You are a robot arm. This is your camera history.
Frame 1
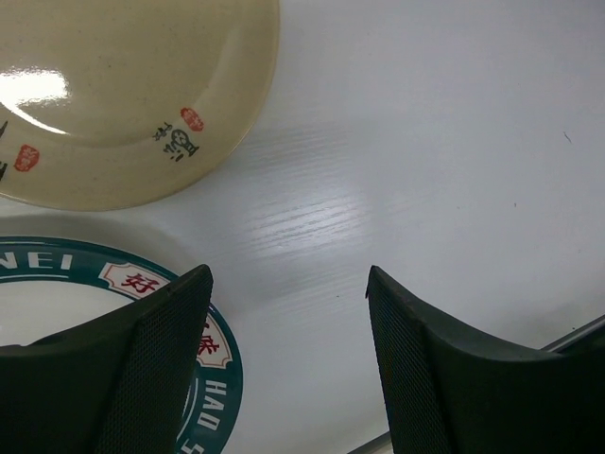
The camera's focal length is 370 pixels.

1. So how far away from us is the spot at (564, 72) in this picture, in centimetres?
Approximately 27.9 centimeters.
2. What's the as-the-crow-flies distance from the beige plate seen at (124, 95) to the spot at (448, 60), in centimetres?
Approximately 18.6 centimeters.
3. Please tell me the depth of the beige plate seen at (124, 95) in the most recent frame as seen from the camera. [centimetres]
Approximately 15.5 centimeters.
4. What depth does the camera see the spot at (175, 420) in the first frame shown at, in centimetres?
Approximately 10.8 centimeters.
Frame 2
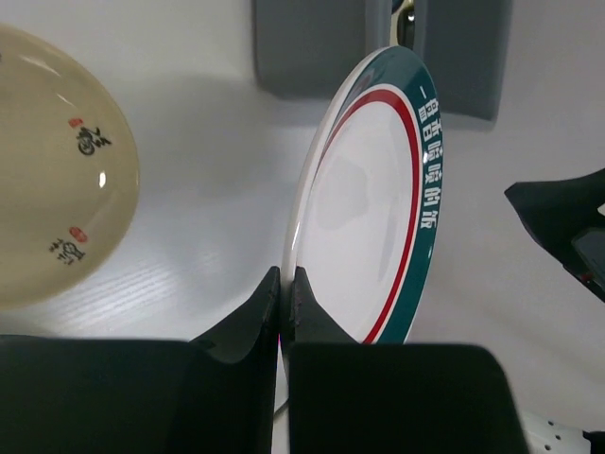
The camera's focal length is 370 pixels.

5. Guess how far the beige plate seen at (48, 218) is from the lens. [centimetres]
Approximately 22.8 centimeters.
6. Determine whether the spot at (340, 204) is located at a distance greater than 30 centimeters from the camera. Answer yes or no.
No.
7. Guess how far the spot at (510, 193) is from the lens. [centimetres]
Approximately 29.5 centimeters.
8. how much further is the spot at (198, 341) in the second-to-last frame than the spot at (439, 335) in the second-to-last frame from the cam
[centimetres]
Approximately 4.9 centimeters.
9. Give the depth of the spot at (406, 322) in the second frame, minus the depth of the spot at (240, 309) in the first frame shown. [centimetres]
4.5 centimeters.
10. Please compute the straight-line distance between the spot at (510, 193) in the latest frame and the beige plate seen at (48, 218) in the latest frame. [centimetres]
Approximately 33.1 centimeters.
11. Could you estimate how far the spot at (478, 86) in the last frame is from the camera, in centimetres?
Approximately 64.5 centimeters.
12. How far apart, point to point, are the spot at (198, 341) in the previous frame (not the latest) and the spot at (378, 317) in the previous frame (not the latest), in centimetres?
Approximately 6.2 centimeters.
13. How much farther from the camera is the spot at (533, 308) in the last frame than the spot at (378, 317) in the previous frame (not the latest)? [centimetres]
61.9 centimeters.
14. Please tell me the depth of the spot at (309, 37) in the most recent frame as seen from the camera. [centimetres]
Approximately 29.4 centimeters.
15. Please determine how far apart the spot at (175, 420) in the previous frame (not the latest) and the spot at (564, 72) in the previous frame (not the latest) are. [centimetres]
Approximately 34.0 centimeters.
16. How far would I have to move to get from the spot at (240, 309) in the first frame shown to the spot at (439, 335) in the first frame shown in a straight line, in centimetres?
Approximately 15.9 centimeters.
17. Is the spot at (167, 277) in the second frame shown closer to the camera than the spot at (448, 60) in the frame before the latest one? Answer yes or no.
No.
